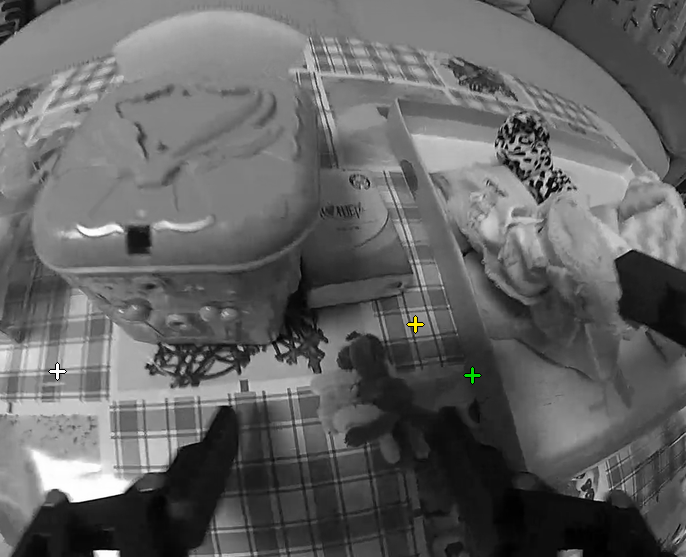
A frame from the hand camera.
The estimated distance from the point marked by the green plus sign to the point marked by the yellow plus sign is 0.037 meters.
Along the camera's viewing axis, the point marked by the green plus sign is 0.150 meters out.
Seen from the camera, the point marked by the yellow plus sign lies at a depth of 0.165 meters.
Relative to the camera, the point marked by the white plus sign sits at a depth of 0.120 meters.
